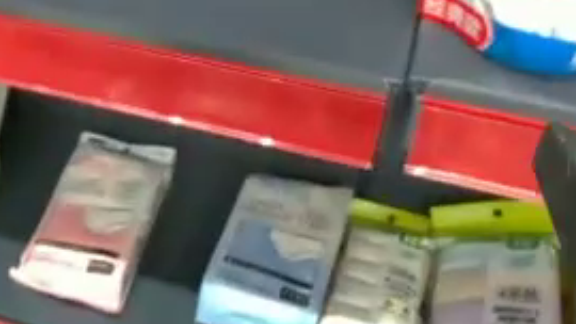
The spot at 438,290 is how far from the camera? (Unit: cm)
71.6 centimetres
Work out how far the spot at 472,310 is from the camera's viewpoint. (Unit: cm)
67.7 centimetres
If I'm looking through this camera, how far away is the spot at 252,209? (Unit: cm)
74.6 centimetres
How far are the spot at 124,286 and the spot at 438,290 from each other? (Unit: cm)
31.4 centimetres
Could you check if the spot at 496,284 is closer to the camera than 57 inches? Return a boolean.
true
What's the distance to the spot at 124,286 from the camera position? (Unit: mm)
700 millimetres
